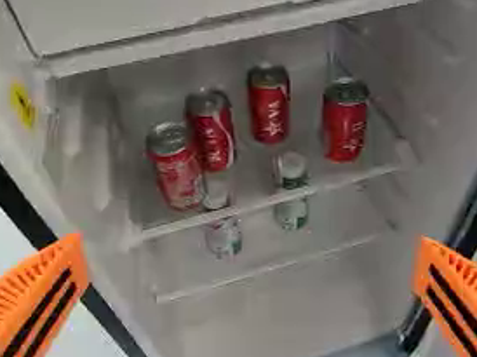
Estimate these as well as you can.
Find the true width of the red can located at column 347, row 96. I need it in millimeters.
From the image, the width of the red can located at column 347, row 96 is estimated at 53 millimetres.
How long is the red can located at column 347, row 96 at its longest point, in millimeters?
The physical length of the red can located at column 347, row 96 comes to roughly 108 millimetres.
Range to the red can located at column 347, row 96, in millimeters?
By my estimate, the red can located at column 347, row 96 is 500 millimetres from the camera.
